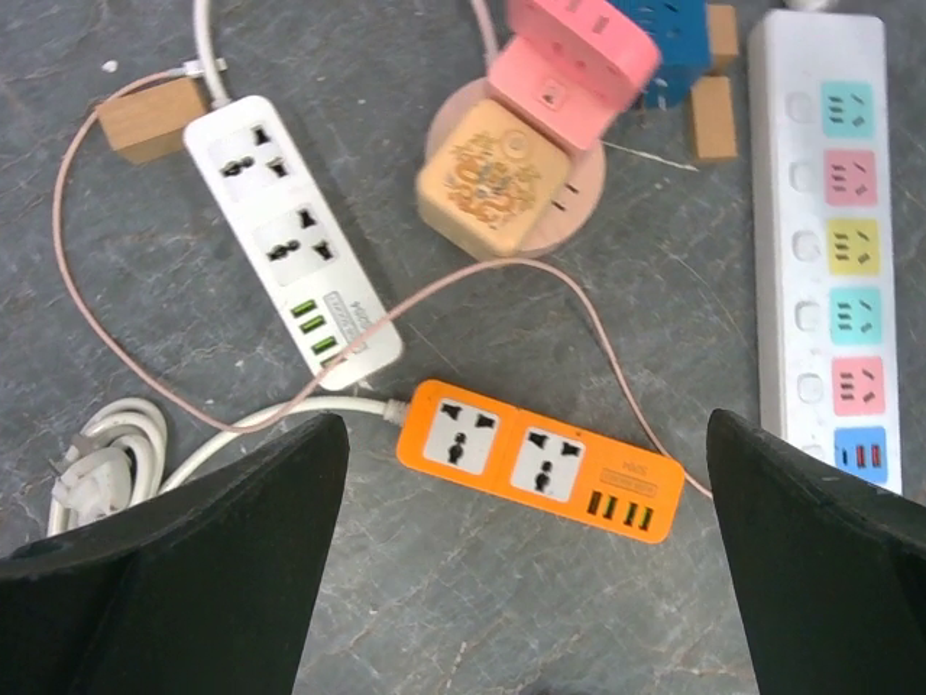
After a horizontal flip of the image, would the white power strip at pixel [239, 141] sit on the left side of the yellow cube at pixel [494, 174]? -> no
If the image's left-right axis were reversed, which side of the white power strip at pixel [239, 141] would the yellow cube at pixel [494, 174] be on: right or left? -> left
